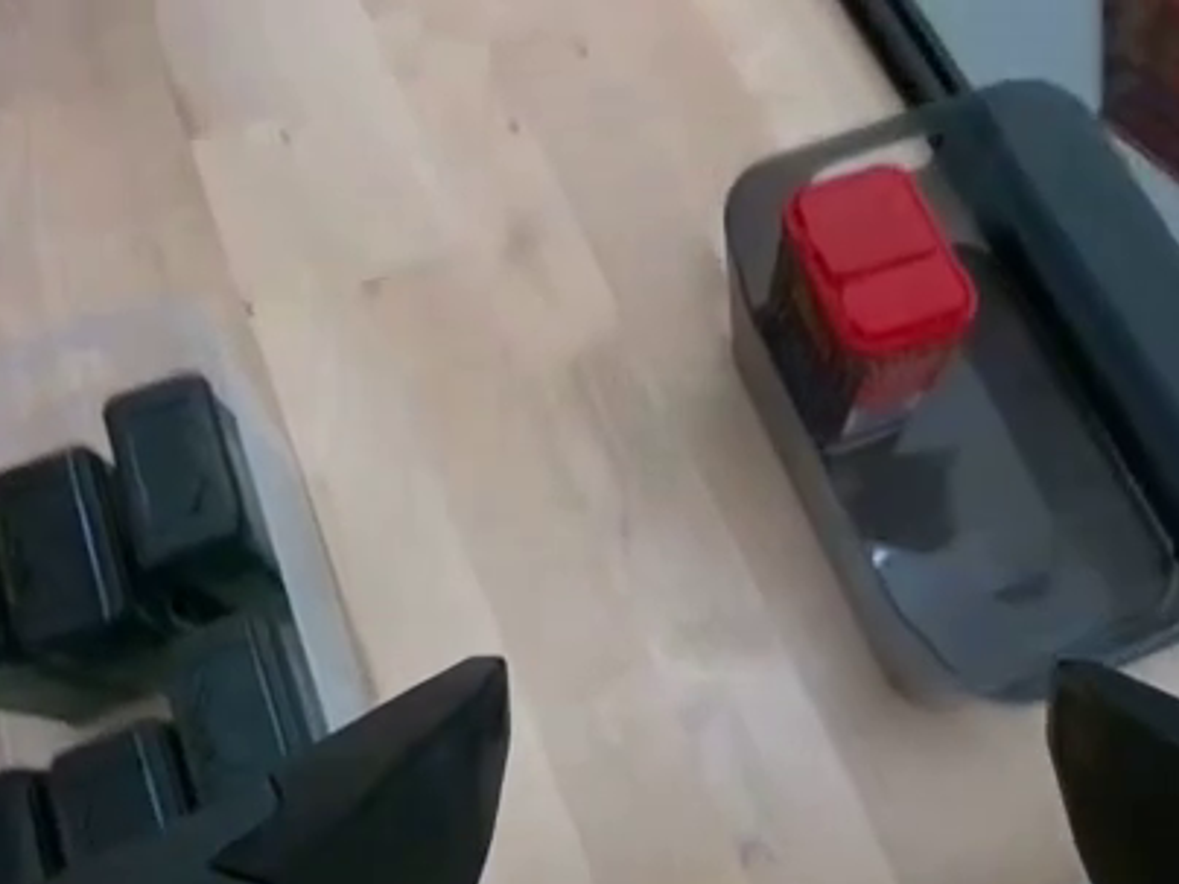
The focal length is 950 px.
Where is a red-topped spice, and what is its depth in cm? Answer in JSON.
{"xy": [874, 293], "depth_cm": 29.7}
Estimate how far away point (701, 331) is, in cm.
38.7
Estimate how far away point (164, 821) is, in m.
0.24
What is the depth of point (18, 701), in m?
0.28
